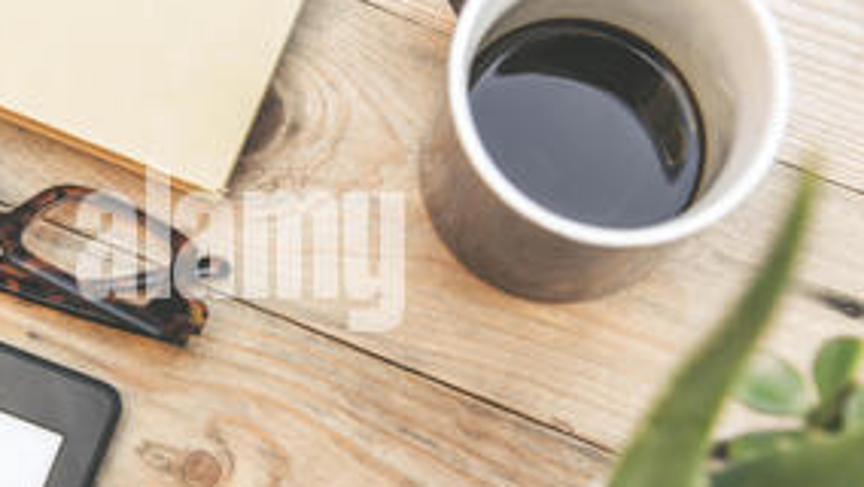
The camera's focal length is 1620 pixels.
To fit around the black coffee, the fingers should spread 7cm.
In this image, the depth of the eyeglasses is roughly 51cm.
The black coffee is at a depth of 48cm.
